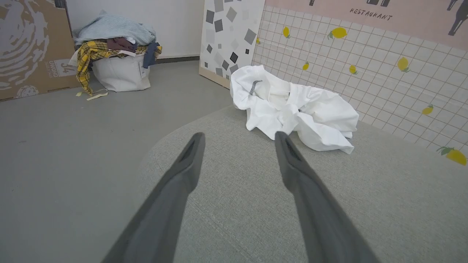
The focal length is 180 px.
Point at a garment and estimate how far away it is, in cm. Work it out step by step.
Pixel: (111, 26)
Endpoints: (83, 27), (152, 28)
Span in pixels = sqrt((152 - 83)^2 + (28 - 27)^2) = 69 px
Real span: about 39.7 cm
Distance = focal length * real span / span in pixels = 180 * 39.7 / 69 = 103.6 cm
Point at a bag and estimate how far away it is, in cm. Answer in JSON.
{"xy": [121, 73], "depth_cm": 111.8}
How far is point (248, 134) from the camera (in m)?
0.374
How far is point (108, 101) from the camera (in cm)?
111.7
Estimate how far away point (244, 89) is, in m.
0.431
